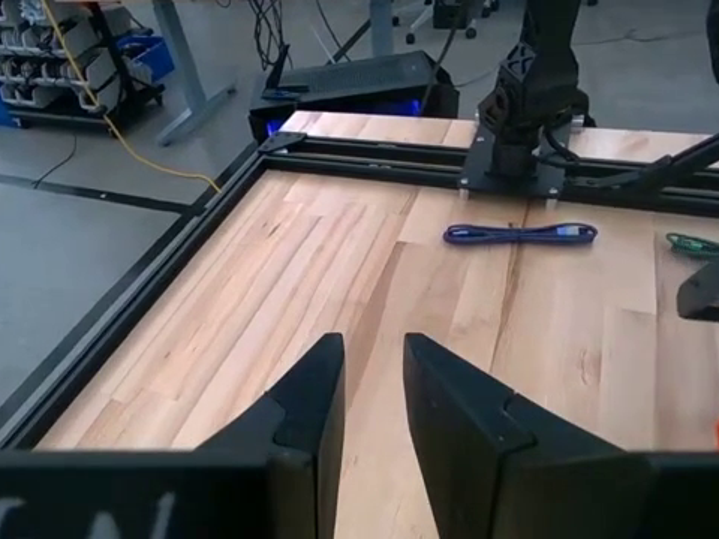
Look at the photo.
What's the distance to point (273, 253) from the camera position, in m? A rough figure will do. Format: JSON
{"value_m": 0.6}
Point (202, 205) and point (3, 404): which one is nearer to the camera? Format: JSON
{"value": "point (3, 404)"}
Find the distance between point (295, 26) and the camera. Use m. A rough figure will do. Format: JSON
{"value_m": 3.6}
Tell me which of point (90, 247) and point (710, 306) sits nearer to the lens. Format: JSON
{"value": "point (710, 306)"}
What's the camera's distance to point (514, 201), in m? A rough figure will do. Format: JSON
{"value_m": 0.6}
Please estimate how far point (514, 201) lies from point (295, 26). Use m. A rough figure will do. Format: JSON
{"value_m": 3.5}
